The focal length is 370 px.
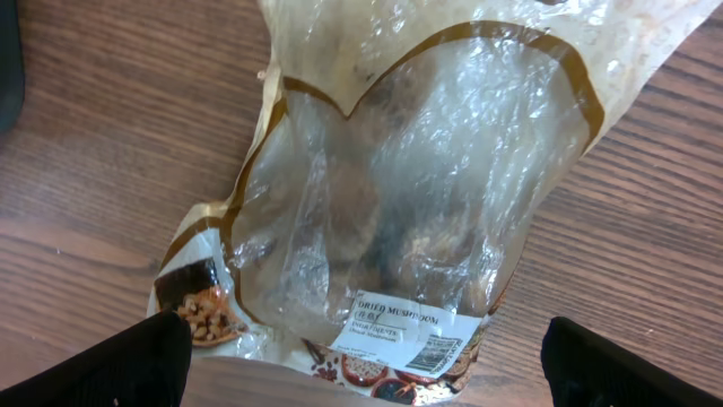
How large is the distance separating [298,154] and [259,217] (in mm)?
28

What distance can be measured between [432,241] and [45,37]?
0.184 m

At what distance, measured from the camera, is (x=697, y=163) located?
0.433 feet

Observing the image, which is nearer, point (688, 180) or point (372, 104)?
point (372, 104)

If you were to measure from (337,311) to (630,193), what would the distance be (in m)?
0.120

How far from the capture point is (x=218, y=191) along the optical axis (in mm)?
167

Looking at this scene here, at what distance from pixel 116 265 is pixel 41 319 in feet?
0.235

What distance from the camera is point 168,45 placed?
5.89 inches

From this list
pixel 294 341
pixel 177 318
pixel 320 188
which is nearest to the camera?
pixel 177 318

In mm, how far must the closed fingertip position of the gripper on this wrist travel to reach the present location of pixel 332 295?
35

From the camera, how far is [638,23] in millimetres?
111

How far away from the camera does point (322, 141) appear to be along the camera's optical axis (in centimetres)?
11.8

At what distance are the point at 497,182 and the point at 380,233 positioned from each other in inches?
1.68

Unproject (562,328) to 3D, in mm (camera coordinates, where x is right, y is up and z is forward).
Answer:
(48, -30, 88)

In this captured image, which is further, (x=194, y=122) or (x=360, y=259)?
(x=194, y=122)

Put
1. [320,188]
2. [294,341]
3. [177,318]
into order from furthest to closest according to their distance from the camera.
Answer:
[294,341] → [320,188] → [177,318]

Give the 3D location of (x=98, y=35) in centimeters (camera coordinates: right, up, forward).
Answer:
(-11.1, 7.1, 15.3)

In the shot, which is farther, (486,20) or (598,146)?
(598,146)

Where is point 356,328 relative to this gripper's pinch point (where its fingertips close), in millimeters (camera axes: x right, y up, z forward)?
(-1, -11, 38)

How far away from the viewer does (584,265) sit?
150 millimetres

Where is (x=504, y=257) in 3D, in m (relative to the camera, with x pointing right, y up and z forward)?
(0.050, -0.019, 0.129)

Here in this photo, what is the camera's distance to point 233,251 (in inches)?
5.34

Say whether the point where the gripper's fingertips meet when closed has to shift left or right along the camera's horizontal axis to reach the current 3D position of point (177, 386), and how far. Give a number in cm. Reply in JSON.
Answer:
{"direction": "left", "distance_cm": 4.7}

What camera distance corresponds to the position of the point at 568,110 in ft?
0.380

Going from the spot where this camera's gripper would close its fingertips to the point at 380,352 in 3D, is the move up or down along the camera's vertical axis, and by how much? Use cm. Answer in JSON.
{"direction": "down", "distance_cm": 2.2}

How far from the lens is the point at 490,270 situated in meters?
0.129

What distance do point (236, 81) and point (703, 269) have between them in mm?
201
